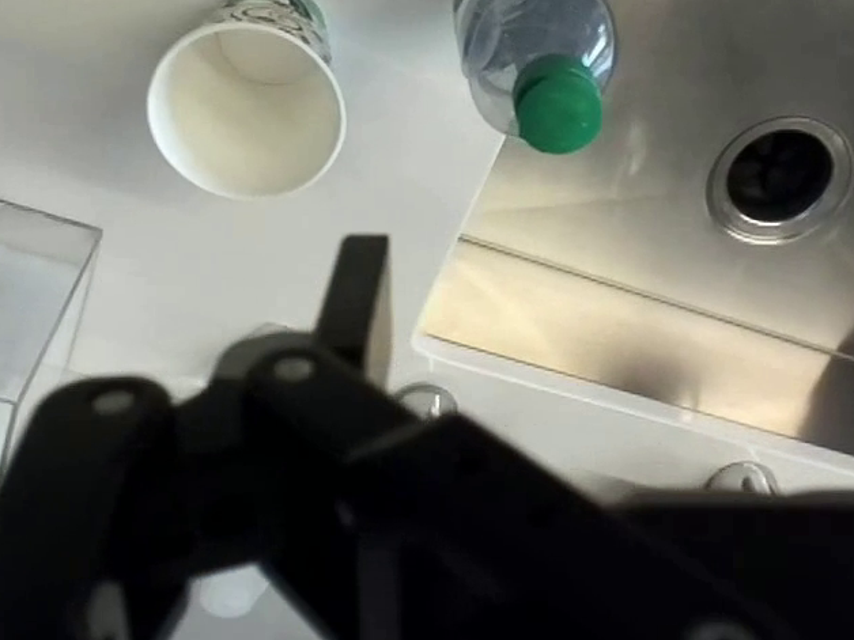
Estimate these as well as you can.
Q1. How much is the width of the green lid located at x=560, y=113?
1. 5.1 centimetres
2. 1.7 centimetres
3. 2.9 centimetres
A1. 3

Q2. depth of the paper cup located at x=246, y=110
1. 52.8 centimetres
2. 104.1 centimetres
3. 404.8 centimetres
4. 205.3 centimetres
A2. 1

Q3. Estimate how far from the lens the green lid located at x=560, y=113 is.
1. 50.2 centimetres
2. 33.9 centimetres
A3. 2

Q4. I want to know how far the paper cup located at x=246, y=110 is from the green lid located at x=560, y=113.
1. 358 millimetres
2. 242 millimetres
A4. 2

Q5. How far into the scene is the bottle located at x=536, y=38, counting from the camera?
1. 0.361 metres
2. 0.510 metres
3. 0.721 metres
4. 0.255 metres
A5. 1

